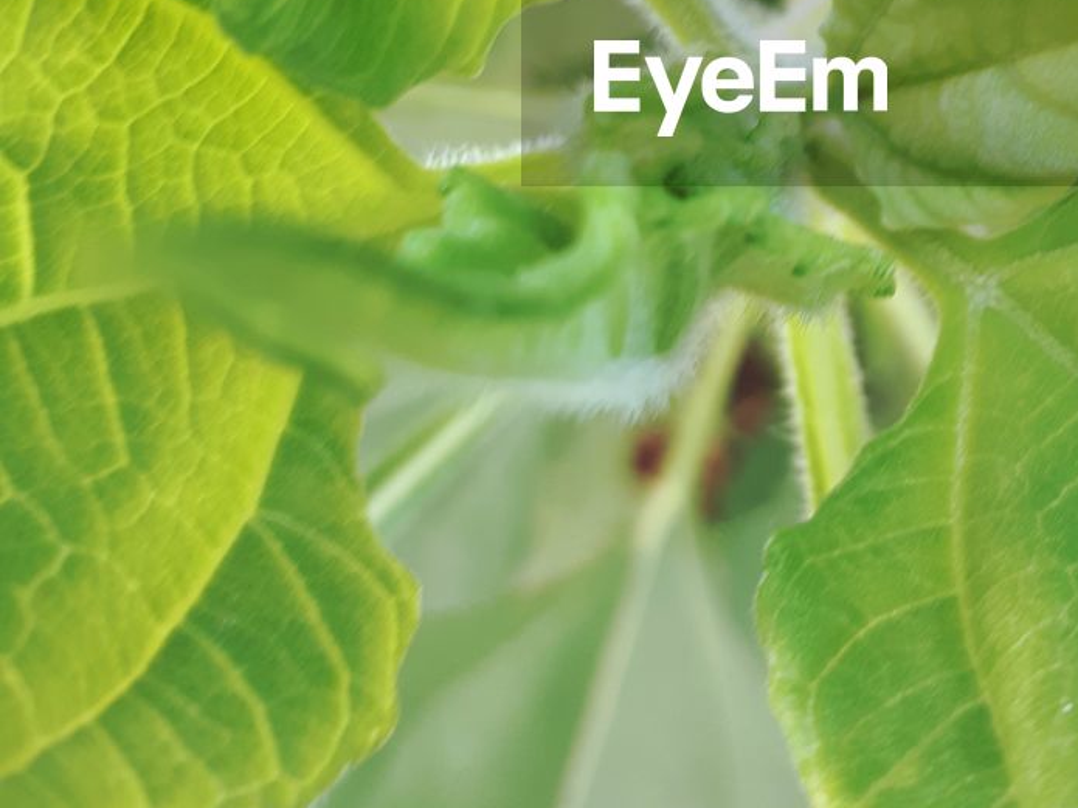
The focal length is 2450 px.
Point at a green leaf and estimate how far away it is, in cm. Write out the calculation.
Pixel: (525, 283)
Edge pixels: (191, 289), (887, 272)
Apparent size = sqrt((887 - 191)**2 + (289 - 272)**2) = 696 px
Real size ~ 2.4 cm
Depth = focal length * real size / apparent size = 2450 * 2.4 / 696 = 8.4 cm
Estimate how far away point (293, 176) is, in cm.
10.8
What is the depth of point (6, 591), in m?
0.101
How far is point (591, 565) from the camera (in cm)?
19.1
